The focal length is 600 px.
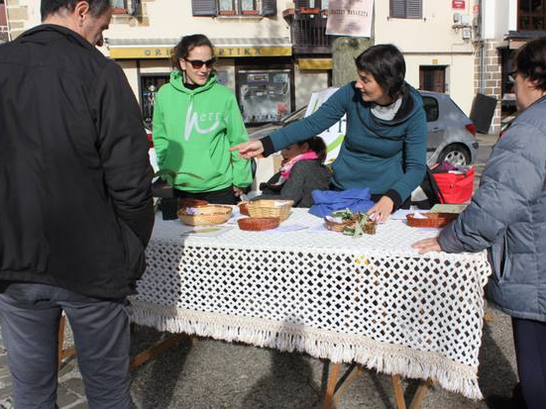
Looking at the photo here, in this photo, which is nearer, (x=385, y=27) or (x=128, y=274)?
(x=128, y=274)

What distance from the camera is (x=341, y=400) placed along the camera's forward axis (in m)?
2.93

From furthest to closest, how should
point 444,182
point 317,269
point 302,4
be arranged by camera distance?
point 302,4
point 444,182
point 317,269

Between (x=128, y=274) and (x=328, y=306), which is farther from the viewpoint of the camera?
(x=328, y=306)

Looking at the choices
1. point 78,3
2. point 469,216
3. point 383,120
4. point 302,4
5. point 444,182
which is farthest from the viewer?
point 302,4

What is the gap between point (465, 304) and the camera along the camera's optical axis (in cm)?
235

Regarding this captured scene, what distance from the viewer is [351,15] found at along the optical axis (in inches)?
220

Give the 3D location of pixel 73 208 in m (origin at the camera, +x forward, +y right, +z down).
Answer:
(1.77, -0.59, 0.01)

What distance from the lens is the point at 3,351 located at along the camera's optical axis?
370 cm

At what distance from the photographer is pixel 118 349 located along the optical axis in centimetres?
198

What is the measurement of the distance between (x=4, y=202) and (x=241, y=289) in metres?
1.28

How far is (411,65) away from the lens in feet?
68.3

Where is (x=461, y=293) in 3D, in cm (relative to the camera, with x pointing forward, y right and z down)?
(236, 75, 36)

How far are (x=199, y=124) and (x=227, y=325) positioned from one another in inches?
47.8

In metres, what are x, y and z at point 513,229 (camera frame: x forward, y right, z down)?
(2.16, 0.88, 0.09)

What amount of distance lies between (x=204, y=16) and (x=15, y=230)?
725 inches

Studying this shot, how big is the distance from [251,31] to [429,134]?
1095 centimetres

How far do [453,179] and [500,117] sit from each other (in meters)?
17.8

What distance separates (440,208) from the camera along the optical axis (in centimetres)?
314

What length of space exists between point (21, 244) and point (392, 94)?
77.3 inches

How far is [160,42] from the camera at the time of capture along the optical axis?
18735 mm

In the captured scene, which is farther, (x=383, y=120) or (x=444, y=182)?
(x=444, y=182)

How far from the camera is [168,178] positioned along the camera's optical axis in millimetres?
3554
